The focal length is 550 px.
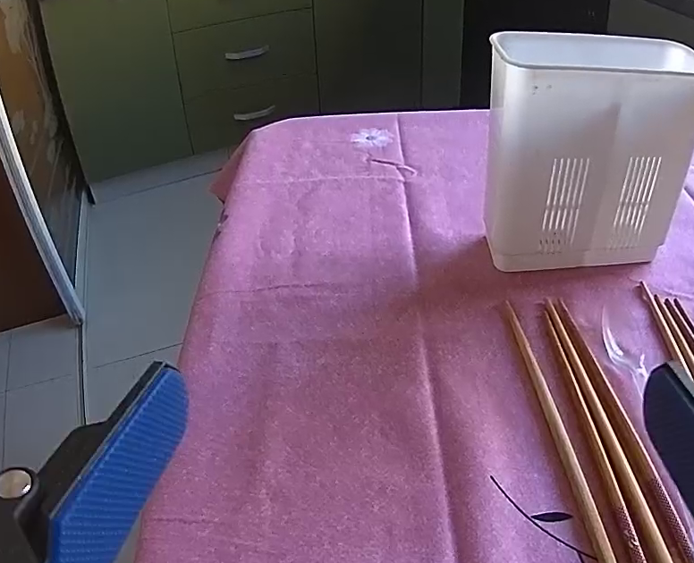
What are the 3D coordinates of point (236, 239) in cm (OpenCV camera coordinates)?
(-8.8, -3.2, 42.9)

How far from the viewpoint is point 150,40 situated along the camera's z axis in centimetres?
151.4

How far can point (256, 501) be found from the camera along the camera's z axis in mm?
265

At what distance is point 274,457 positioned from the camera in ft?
0.937

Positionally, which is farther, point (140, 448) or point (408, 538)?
point (408, 538)

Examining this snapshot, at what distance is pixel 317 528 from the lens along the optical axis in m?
0.253

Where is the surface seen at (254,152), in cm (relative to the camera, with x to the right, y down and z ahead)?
(-9.4, -12.7, 53.6)

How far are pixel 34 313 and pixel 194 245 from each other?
1.719ft

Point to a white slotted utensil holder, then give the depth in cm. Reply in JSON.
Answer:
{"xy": [597, 159], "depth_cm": 30.8}

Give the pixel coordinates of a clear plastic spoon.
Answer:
(619, 340)

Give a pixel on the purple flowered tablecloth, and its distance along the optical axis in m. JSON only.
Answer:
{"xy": [348, 363], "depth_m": 0.331}

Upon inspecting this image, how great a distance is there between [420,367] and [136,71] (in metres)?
1.593

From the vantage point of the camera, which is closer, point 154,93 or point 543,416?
point 543,416

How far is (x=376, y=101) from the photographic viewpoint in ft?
6.389

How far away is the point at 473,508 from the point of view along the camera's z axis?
252mm

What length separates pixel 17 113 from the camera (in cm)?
113.0

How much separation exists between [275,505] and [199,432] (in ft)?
0.210

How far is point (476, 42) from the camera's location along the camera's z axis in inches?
59.75

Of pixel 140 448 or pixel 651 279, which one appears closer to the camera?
pixel 140 448

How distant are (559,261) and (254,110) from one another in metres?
1.613
